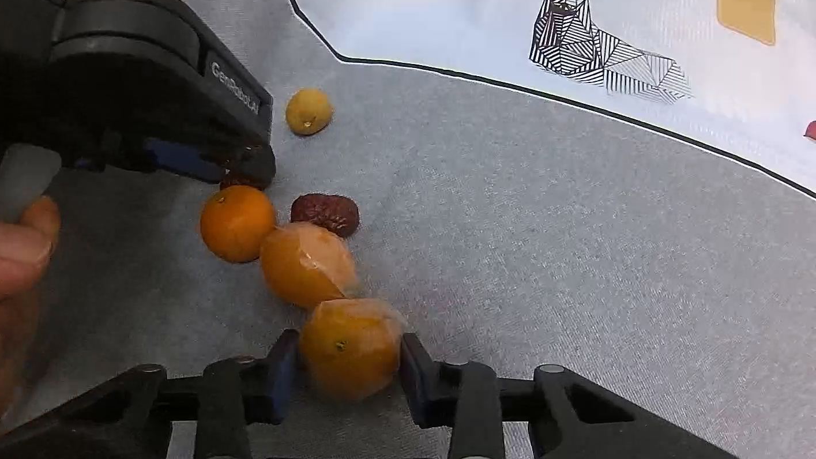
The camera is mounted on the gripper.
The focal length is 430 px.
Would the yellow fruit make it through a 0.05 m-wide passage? Yes.
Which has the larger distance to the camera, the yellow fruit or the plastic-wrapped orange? The yellow fruit.
